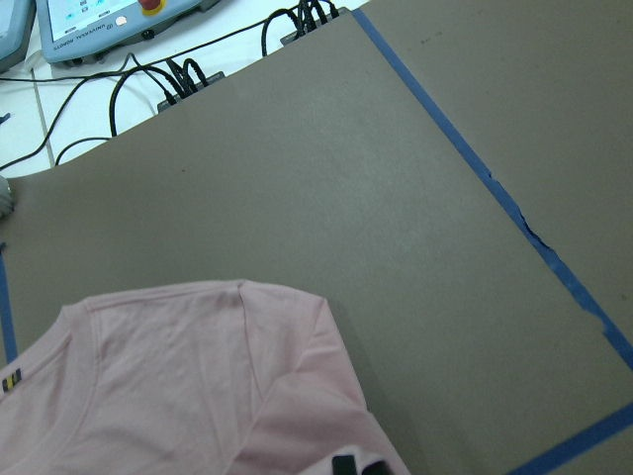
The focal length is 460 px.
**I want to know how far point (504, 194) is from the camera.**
13.4 in

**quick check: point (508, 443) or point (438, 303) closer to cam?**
point (508, 443)

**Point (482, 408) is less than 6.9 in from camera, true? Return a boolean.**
false

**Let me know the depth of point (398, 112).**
15.4 in

